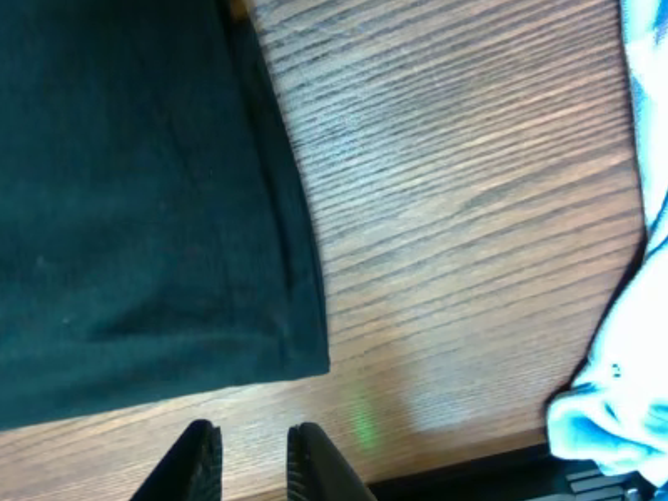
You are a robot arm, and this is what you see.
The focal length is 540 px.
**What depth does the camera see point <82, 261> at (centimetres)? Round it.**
17

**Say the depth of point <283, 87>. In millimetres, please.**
142

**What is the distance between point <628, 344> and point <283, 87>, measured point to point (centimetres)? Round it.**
19

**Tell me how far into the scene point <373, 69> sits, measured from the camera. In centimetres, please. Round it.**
14

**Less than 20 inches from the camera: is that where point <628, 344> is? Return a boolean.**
true

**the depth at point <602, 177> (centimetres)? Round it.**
19

